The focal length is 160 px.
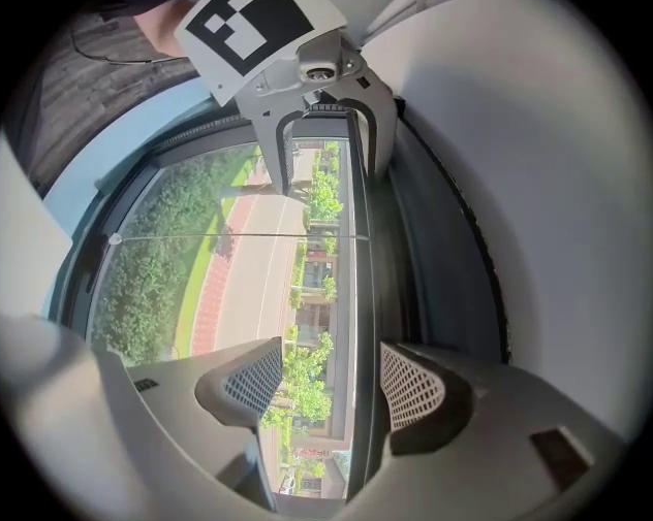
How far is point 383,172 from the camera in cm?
13.4

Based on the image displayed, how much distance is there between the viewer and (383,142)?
106 millimetres

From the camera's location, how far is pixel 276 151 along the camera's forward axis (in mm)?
122

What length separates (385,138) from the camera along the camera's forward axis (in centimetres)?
10.3
